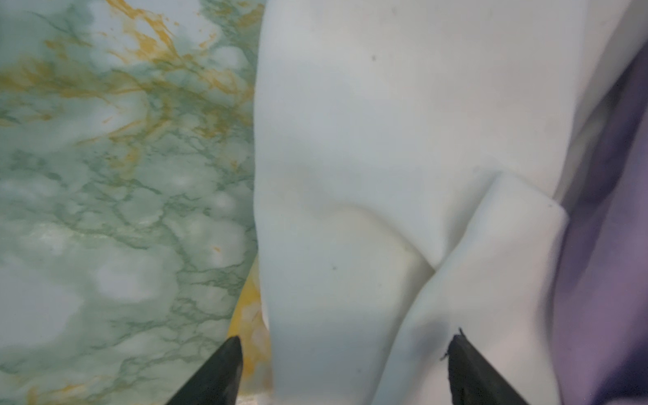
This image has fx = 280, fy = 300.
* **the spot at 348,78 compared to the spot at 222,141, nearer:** spot at 348,78
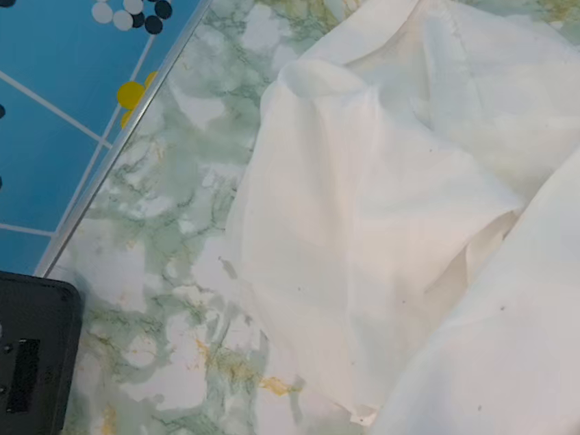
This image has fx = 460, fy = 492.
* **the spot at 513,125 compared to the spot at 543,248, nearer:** spot at 543,248
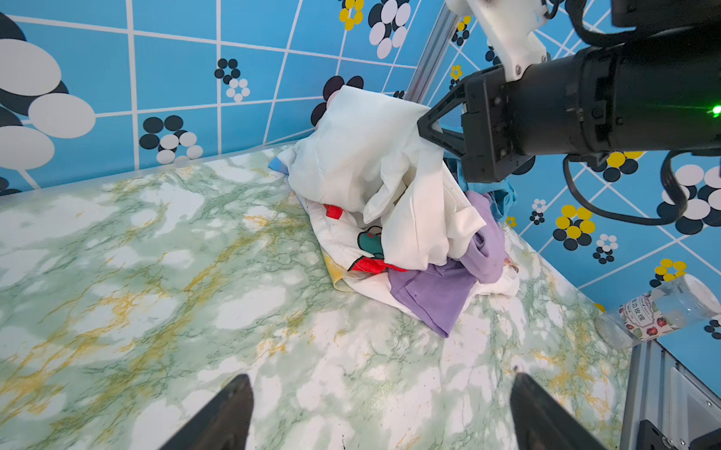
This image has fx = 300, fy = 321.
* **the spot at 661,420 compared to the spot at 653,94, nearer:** spot at 653,94
